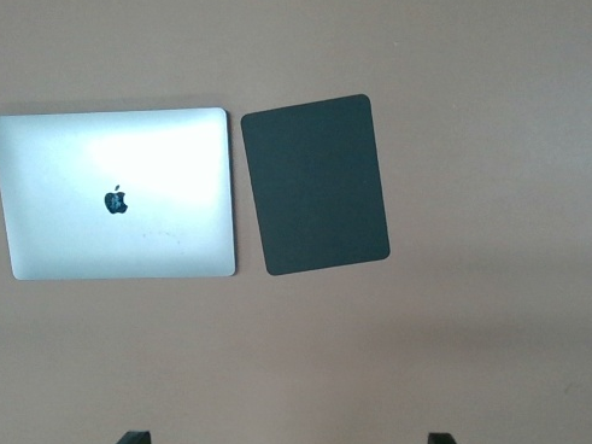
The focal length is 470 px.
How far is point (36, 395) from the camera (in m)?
0.661
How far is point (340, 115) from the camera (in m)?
0.580
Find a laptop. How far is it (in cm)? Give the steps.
Pixel: (115, 196)
Opposite edges: (3, 200), (231, 191)
Apparent size = √((231 − 3)² + (200 − 191)²) = 228 px
Physical size ≈ 30.4 cm
Depth = focal length × physical size ÷ apparent size = 470 × 30.4 ÷ 228 = 62.7 cm
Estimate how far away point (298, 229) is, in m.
0.607
